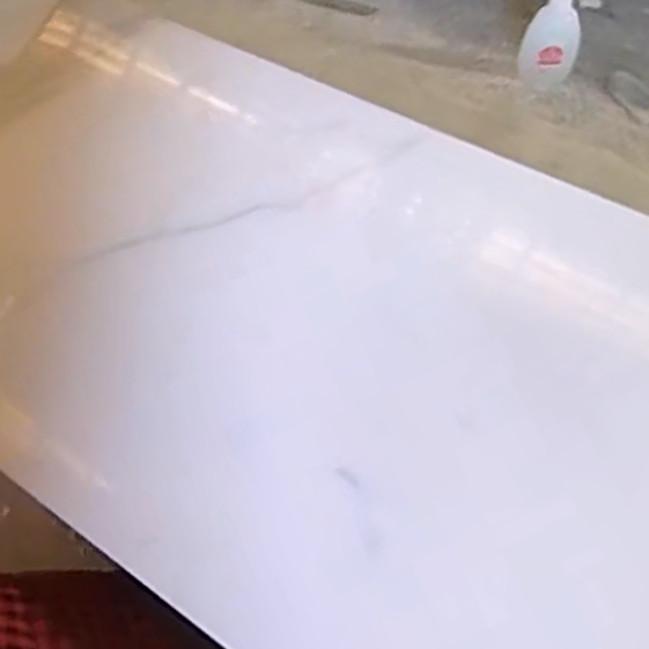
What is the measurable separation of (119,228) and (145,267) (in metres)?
0.032

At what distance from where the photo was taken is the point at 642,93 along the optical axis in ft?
2.031

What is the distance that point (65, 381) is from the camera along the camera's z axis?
484 millimetres

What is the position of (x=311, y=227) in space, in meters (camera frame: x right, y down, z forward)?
(-0.007, -0.058, 0.462)

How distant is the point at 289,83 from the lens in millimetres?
501

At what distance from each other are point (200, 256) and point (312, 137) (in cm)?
10.1

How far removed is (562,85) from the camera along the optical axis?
627mm

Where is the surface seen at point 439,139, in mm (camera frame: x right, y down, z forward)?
(68, -109, 458)

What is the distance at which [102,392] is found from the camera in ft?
1.563

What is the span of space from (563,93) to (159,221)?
347 mm

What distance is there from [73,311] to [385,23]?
0.386 m

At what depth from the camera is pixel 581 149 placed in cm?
57.9

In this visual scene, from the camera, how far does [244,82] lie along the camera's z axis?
0.507 metres

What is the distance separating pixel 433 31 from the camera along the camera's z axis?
0.676m

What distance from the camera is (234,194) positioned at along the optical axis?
48.0 cm

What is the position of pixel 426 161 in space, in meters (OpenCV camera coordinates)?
(0.060, -0.095, 0.453)
